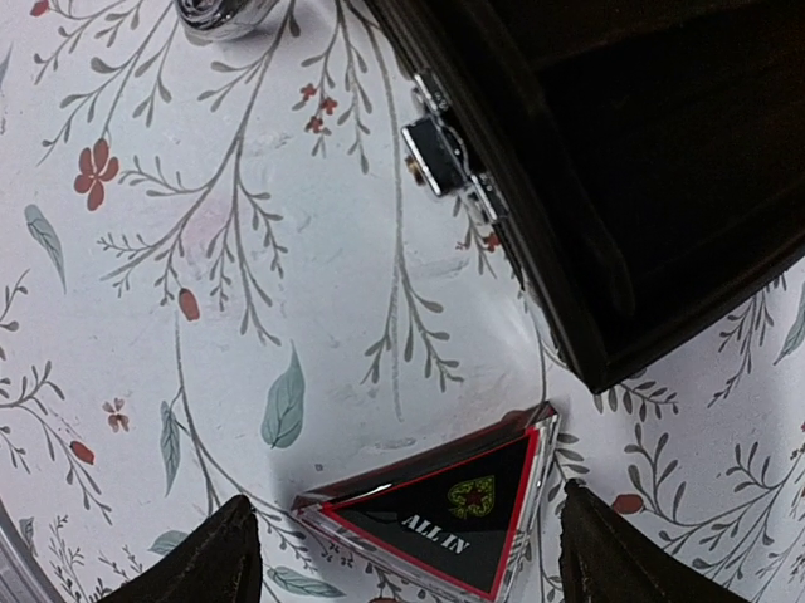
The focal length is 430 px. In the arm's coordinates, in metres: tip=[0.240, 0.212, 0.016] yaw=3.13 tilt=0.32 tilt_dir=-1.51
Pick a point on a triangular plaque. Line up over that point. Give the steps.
Triangular plaque: at (440, 518)
Where the gripper would land: (410, 507)
Error right in the picture: about 0.008 m
Error up in the picture: about -0.004 m
Picture right, in the arm's axes = (cos(yaw), sin(yaw)) = (cos(3.13), sin(3.13)) = (-1.000, 0.012)
Picture up, in the arm's axes = (-sin(yaw), cos(yaw)) = (-0.012, -1.000)
Move = error right * picture right + error up * picture up = 0.008 * (-1.000, 0.012) + (-0.004) * (-0.012, -1.000) = (-0.008, 0.004) m
New position = tip + move = (0.240, 0.212) + (-0.008, 0.004) = (0.232, 0.216) m
Length of the move = sqrt((-0.008)^2 + 0.004^2) = 0.009 m
Already lined up (within 0.02 m)? 0.009 < 0.02, so yes
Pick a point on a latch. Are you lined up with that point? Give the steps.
Latch: at (443, 163)
Where the gripper would land: (410, 507)
Error right in the picture: about 0.007 m
Error up in the picture: about 0.076 m
Picture right, in the arm's axes = (cos(yaw), sin(yaw)) = (cos(3.13), sin(3.13)) = (-1.000, 0.012)
Picture up, in the arm's axes = (-sin(yaw), cos(yaw)) = (-0.012, -1.000)
Move = error right * picture right + error up * picture up = 0.007 * (-1.000, 0.012) + 0.076 * (-0.012, -1.000) = (-0.008, -0.076) m
New position = tip + move = (0.240, 0.212) + (-0.008, -0.076) = (0.232, 0.136) m
Length of the move = sqrt((-0.008)^2 + (-0.076)^2) = 0.076 m
Lined up (within 0.02 m)? 0.076 >= 0.02, so no
